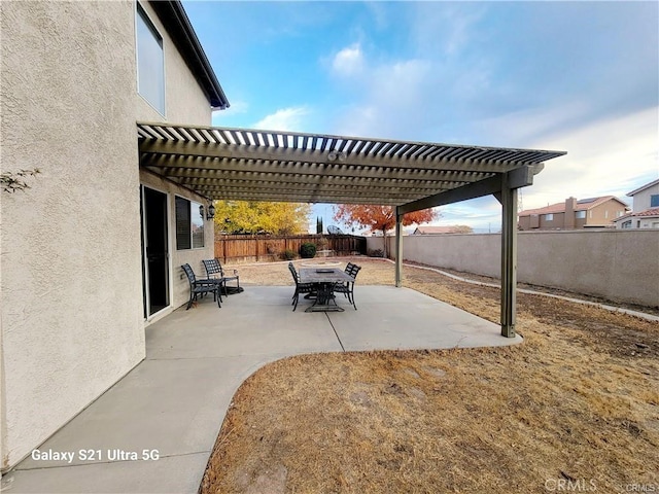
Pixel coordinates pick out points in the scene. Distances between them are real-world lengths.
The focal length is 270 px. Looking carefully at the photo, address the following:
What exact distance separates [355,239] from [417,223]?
5.03 m

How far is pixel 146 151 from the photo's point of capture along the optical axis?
3.72 meters

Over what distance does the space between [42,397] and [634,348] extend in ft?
23.6

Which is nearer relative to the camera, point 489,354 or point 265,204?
point 489,354

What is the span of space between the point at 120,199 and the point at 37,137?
107 centimetres

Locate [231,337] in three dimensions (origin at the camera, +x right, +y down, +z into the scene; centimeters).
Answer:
(-159, 146, 430)

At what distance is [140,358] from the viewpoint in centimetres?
339

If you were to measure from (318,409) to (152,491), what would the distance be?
134cm

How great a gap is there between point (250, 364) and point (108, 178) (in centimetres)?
264

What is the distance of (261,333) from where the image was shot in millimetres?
4473

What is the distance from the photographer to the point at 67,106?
222cm

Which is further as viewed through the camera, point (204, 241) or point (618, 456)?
point (204, 241)

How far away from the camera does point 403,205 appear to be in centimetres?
876

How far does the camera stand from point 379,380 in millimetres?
3115

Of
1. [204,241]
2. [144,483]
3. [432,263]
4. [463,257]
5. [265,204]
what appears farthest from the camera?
[265,204]

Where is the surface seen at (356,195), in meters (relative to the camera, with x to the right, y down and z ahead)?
(0.78, -1.49, 7.60)

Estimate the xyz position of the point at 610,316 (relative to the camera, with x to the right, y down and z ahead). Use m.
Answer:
(6.01, 1.49, 5.69)

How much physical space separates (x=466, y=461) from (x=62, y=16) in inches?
186

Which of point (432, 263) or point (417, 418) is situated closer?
point (417, 418)

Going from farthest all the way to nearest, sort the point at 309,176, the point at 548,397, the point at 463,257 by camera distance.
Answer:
the point at 463,257, the point at 309,176, the point at 548,397

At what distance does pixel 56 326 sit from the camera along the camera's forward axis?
6.82 feet

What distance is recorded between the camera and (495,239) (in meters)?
11.0

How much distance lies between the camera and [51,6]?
211 cm
